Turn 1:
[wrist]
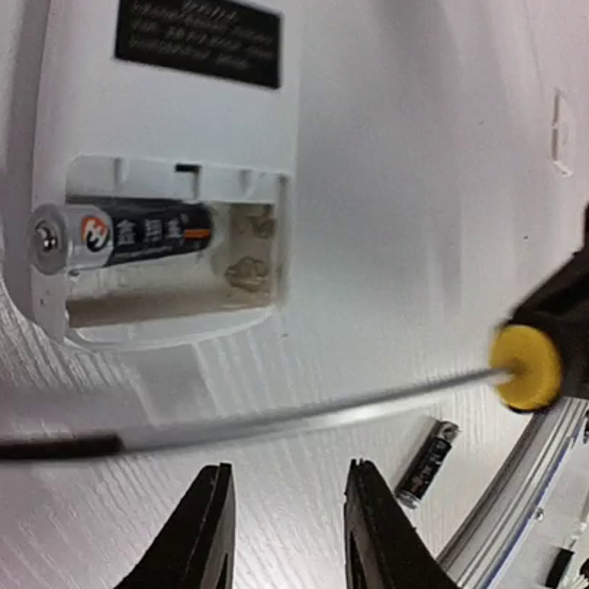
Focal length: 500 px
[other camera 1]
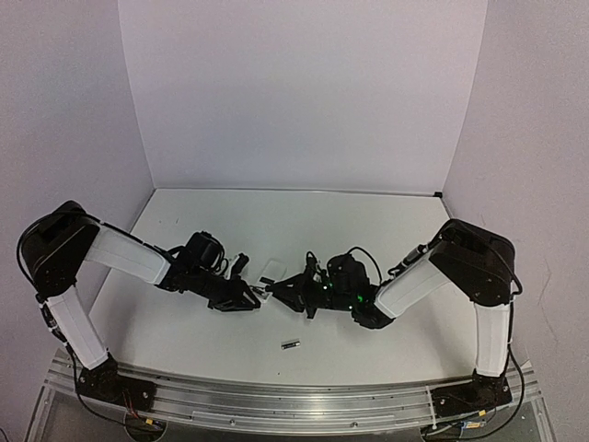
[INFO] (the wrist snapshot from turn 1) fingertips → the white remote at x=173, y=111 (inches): 3.0
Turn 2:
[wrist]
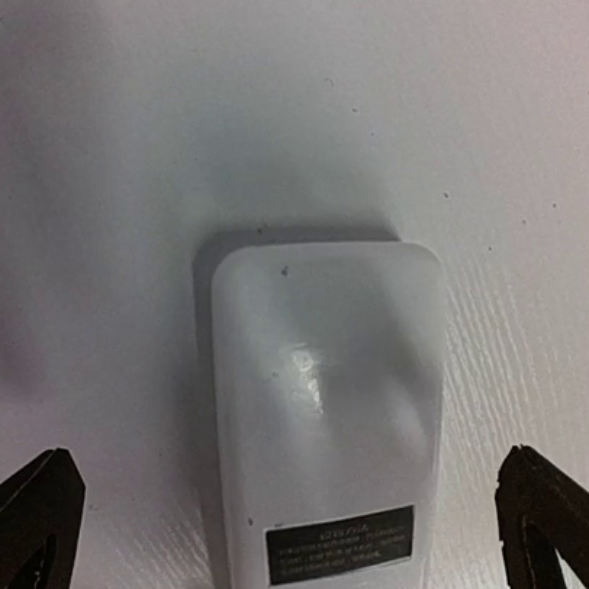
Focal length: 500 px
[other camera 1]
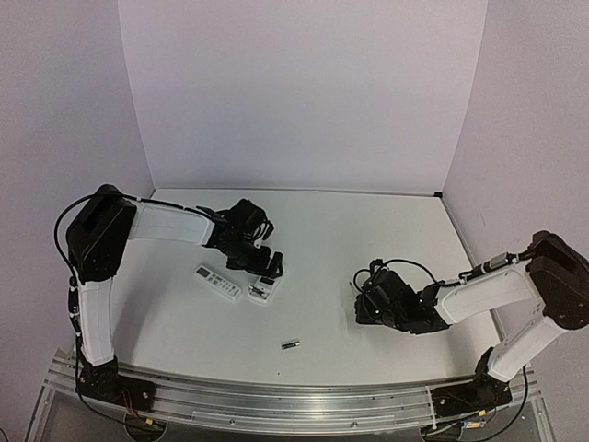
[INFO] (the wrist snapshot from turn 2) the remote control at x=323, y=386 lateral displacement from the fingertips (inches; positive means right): 0.3
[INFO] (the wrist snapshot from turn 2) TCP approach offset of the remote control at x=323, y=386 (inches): 0.7
